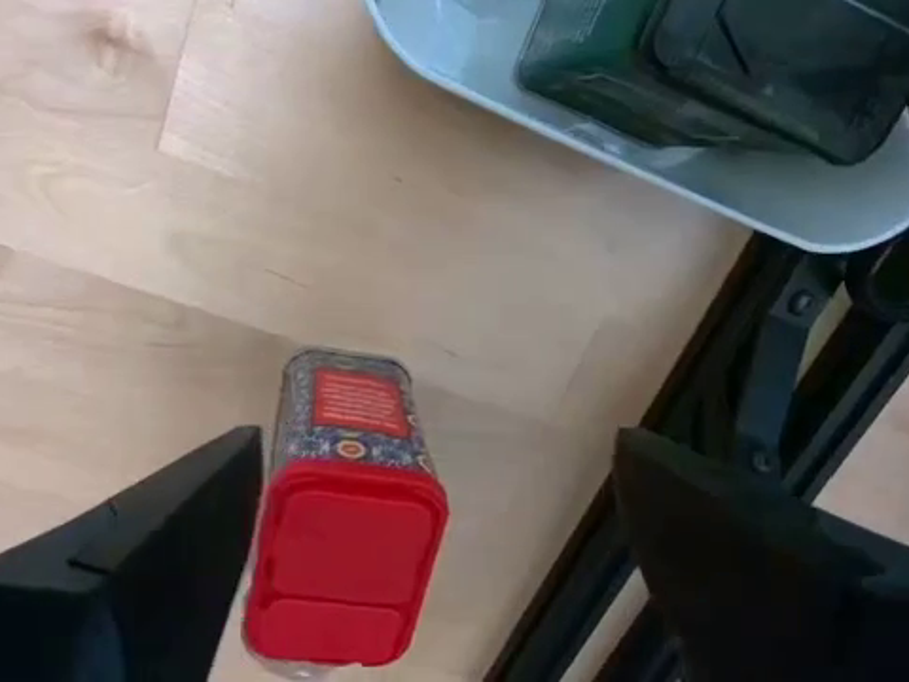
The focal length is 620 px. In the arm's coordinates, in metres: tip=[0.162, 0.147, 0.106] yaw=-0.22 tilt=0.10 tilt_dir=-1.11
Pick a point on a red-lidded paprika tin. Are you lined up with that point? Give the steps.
Red-lidded paprika tin: at (353, 520)
Going straight down, the gripper lands at: (388, 256)
Error right in the image ≈ -0.015 m
Error up in the image ≈ -0.043 m
Image right, in the arm's axes = (cos(yaw), sin(yaw)) = (cos(-0.22), sin(-0.22)) = (0.976, -0.218)
Image up, in the arm's axes = (-sin(yaw), cos(yaw)) = (0.218, 0.976)
Move = error right · image right + error up · image up = -0.015 · (0.976, -0.218) + (-0.043) · (0.218, 0.976) = (-0.024, -0.039) m
Goal = tip + move = (0.162, 0.147) + (-0.024, -0.039) = (0.138, 0.108) m
Length of the move = √((-0.024)² + (-0.039)²) = 0.046 m
Lined up (within 0.02 m)? 0.046 ≥ 0.02, so no
